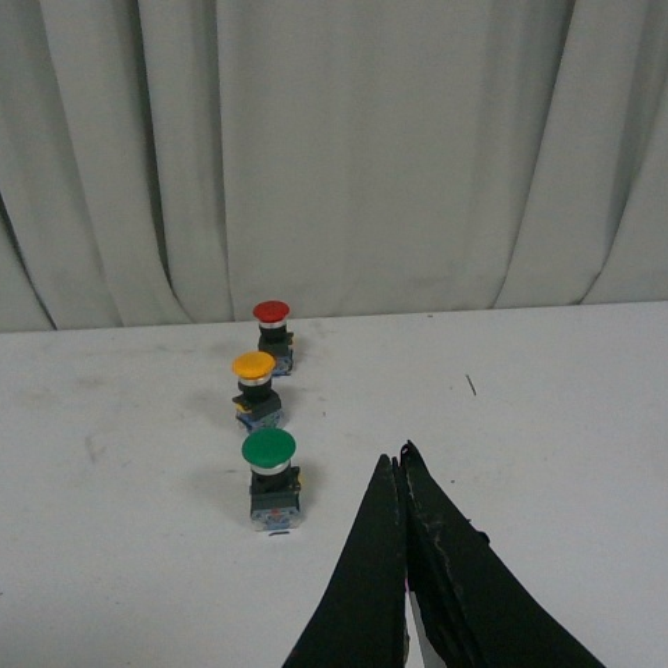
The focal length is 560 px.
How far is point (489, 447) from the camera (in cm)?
50.0
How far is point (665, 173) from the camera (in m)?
0.61
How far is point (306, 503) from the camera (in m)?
0.45
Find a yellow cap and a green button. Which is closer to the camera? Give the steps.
Yellow cap: at (253, 365), depth ≈ 48.3 cm
Green button: at (269, 448), depth ≈ 39.1 cm
Depths: 39.1 < 48.3
Answer: green button
